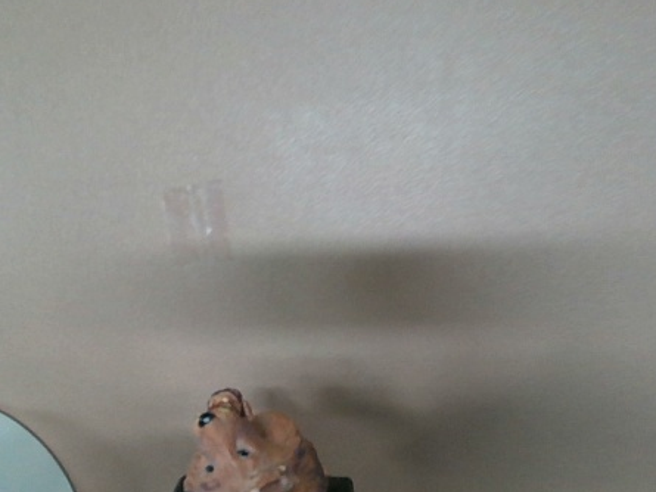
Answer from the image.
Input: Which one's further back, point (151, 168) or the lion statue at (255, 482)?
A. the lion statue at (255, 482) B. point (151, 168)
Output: B. point (151, 168)
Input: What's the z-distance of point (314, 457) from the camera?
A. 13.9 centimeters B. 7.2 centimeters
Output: A. 13.9 centimeters
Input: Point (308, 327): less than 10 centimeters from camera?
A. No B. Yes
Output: A. No
